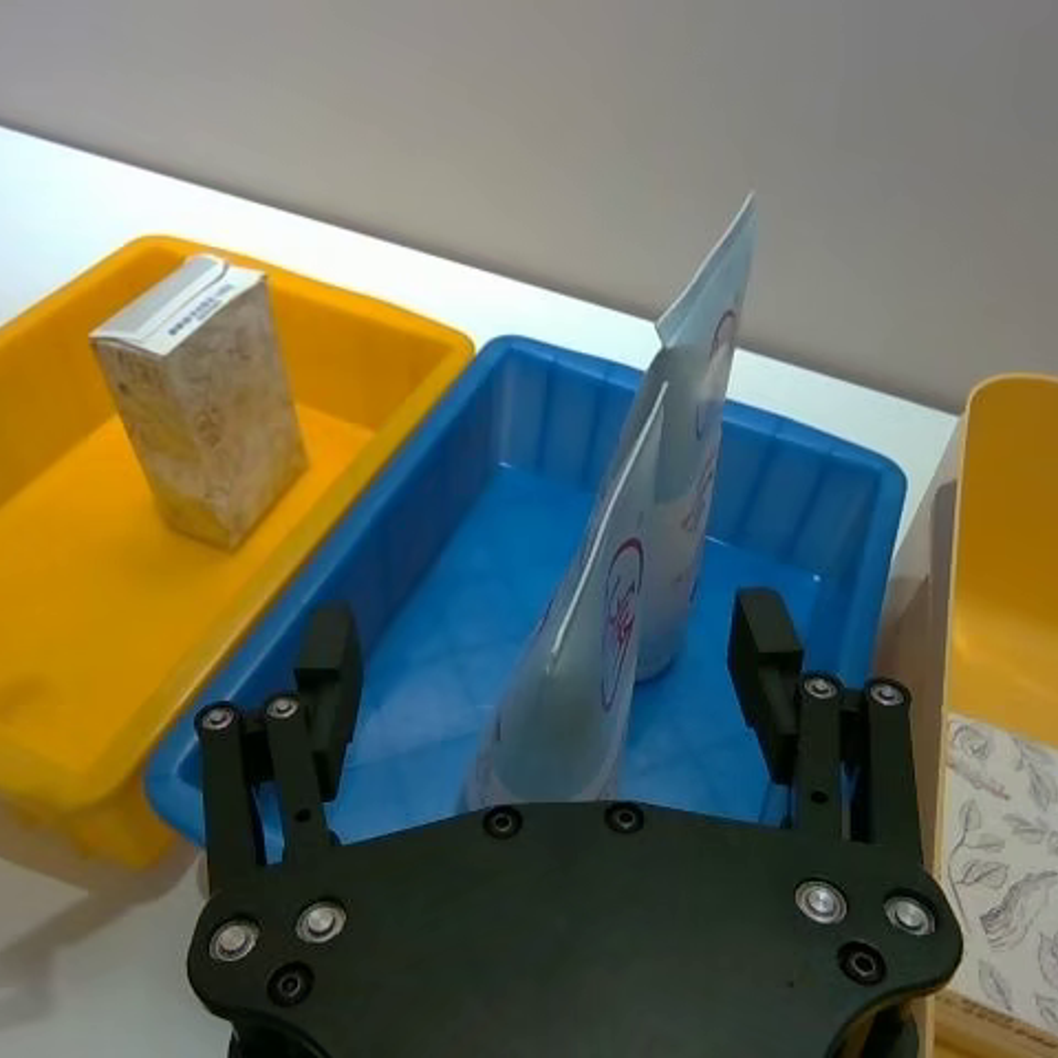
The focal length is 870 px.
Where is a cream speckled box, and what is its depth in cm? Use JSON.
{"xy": [190, 358], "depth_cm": 29.8}
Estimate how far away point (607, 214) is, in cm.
49.6
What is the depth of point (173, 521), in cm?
36.7
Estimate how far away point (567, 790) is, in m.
0.181
